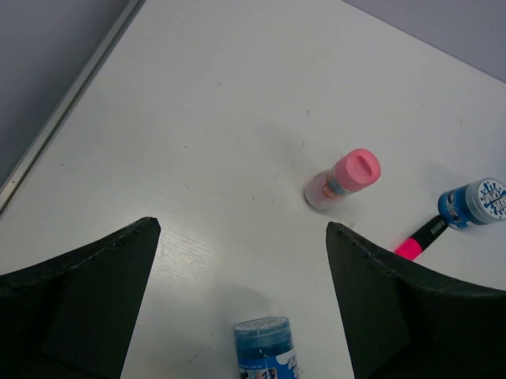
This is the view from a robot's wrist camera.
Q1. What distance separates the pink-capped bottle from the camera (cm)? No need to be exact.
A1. 32 cm or so.

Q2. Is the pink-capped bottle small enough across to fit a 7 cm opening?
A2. Yes.

